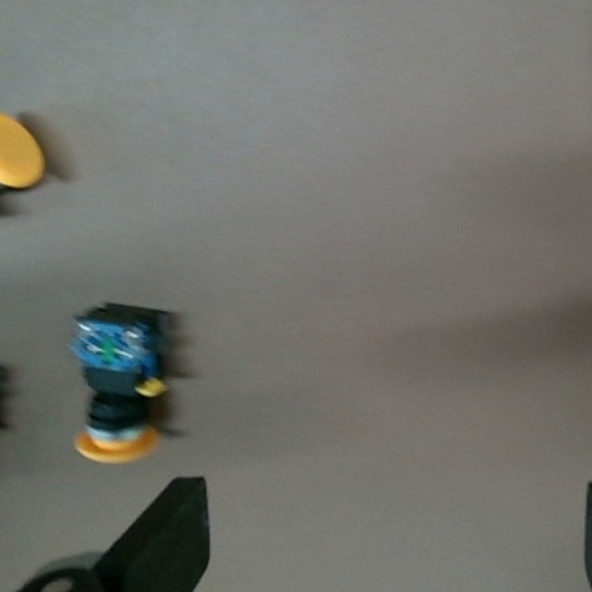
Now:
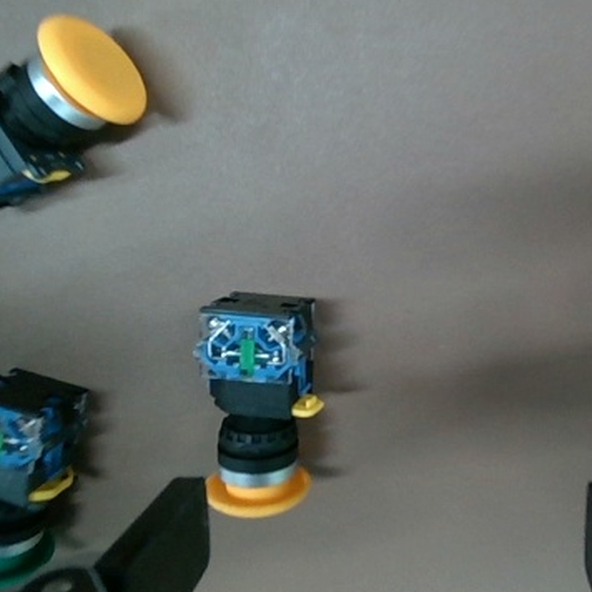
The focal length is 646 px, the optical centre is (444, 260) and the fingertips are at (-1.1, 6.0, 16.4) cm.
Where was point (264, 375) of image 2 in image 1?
[120, 366]
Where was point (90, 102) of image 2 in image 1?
out of view
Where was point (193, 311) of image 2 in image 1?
[73, 316]
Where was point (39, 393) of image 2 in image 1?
out of view
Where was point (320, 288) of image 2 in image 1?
[169, 303]
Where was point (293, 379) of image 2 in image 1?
[142, 369]
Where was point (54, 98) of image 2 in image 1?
out of view
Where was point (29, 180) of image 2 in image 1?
out of view
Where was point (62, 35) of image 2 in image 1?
out of view
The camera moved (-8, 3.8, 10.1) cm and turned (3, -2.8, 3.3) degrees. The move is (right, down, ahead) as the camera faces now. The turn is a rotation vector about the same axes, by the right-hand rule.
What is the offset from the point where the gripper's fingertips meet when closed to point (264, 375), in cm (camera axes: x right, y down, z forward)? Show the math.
Match in image 1: (120, 366)
Lens distortion: small
With the camera's turn undone = (120, 366) rotated by (-3, 2.8, -3.3) degrees = (163, 416)
Parallax in x = 163 - 264 = -101 px
Pixels from centre = 163 - 444 = -281 px
Depth = (focal length * move right - pixels from centre * move ahead) / parallax = (646 * (-8) - (-281) * 10.1) / (-101) = (-5168 - (-2838.1)) / (-101) = -2329.9 / (-101) = 23.1 cm
Right of the camera = (x - centre x) * depth / focal length = (264 - 444) * 23.1 / 646 = -6.4 cm
Down from the camera = (y - centre y) * depth / focal length = (375 - 260) * 23.1 / 646 = 4.1 cm
Offset = (right, down, depth) - fingertips = (-6.4, 4.1, 23.1) - (-1.1, 6.0, 16.4) = (-5.3, -1.9, 6.7) cm
If I closed now, would that point be between the fingertips? no
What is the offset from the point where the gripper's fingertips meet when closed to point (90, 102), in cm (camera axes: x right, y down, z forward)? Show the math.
Match in image 1: out of view, so can't triangulate
Depth: about 20.5 cm
Right of the camera: about -11.4 cm
Down from the camera: about -5.1 cm
Offset = (right, down, depth) - fingertips = (-11.4, -5.1, 20.5) - (-1.1, 6.0, 16.4) = (-10.3, -11.1, 4.1) cm
If I closed now, would that point be between the fingertips? no
